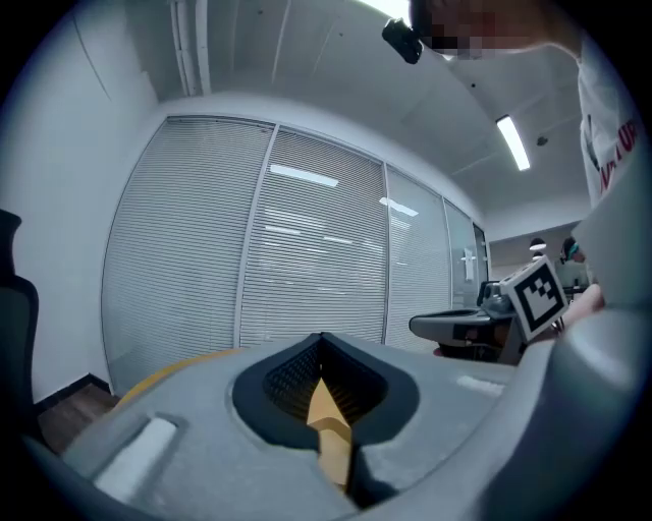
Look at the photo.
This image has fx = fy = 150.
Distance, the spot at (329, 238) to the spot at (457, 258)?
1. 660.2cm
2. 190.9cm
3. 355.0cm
2
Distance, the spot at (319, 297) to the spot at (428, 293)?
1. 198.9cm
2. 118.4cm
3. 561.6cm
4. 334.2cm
2
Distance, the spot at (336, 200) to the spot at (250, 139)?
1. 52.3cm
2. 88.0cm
2
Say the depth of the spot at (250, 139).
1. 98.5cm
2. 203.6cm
1
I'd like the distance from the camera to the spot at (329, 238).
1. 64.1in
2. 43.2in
2
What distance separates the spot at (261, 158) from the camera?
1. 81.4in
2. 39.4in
2
